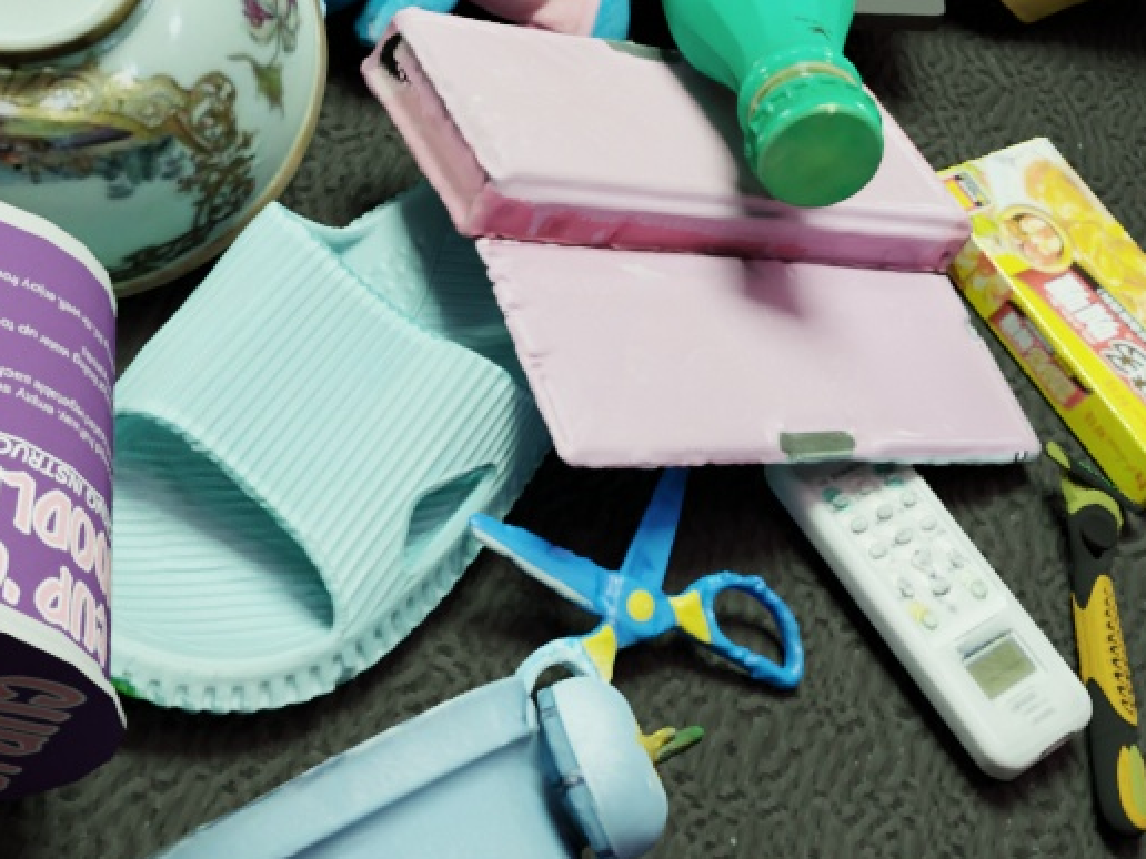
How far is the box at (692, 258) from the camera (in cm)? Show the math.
Edges: (365, 63), (1032, 453)
Actual size: about 26.6 cm
Apparent size = sqrt((1032 - 365)^2 + (453 - 63)^2) = 773 px
Focal length: about 2040 px
Depth = focal length * actual size / apparent size = 2040 * 26.6 / 773 = 70.2 cm
